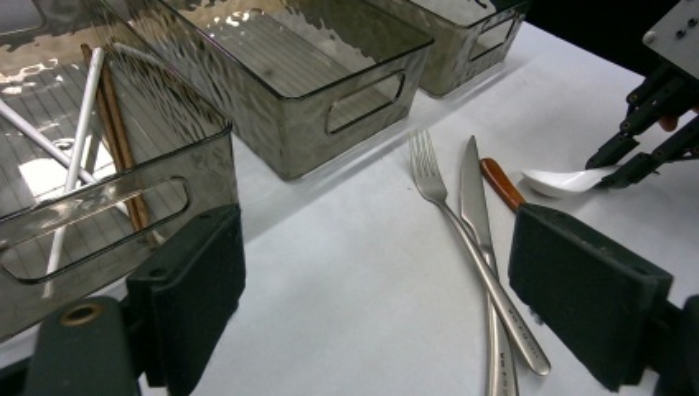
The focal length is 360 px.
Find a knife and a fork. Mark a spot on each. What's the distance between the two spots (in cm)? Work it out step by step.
Knife: pixel (472, 193), depth ~ 28.7 cm
Fork: pixel (422, 159), depth ~ 31.0 cm
Difference in the image plane ~ 4.6 cm
Depth difference = 31.0 - 28.7 = 2.3 cm
Distance = sqrt(difference in the image plane**2 + depth difference**2) = sqrt(4.6**2 + 2.3**2) = 5.1 cm
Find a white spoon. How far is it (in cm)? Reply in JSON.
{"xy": [556, 185], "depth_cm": 29.3}
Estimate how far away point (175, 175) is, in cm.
18.6
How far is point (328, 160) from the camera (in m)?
0.294
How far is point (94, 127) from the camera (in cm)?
28.1
